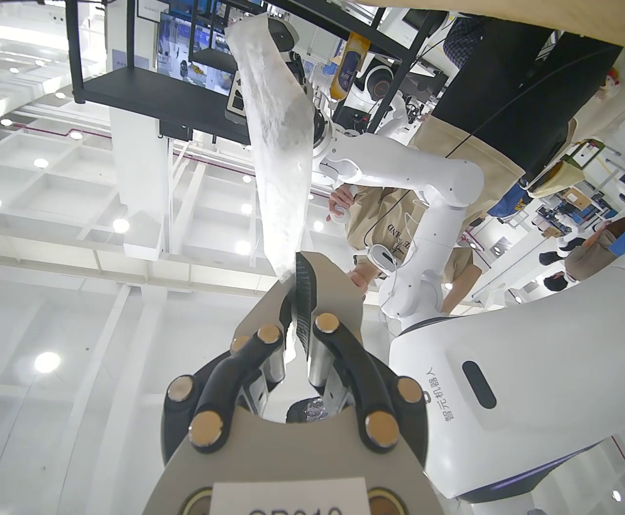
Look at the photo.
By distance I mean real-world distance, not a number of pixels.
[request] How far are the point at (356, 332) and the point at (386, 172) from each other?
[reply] Just about 0.420 m.
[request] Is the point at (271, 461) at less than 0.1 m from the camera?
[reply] yes
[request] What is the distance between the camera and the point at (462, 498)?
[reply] Roughly 0.317 m.
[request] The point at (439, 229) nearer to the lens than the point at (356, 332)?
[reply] no
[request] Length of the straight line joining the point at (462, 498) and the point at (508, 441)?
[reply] Looks like 0.121 m.
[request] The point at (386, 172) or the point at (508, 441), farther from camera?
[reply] It's the point at (386, 172).
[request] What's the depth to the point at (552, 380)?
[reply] Around 0.288 m.
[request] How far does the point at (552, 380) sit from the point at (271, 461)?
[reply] Around 0.425 m.
